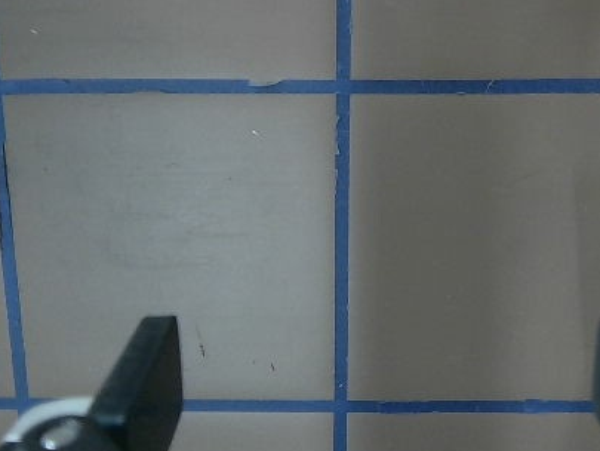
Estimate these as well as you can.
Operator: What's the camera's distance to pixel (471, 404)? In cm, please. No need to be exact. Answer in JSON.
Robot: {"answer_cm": 49}
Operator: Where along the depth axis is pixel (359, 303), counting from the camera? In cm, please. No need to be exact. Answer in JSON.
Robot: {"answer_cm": 48}
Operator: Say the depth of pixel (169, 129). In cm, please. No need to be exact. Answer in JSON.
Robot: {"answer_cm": 47}
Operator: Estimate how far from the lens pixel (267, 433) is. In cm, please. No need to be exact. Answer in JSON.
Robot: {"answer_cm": 51}
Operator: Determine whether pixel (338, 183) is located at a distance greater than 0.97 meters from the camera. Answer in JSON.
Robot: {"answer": false}
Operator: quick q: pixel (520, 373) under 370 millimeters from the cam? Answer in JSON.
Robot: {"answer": false}
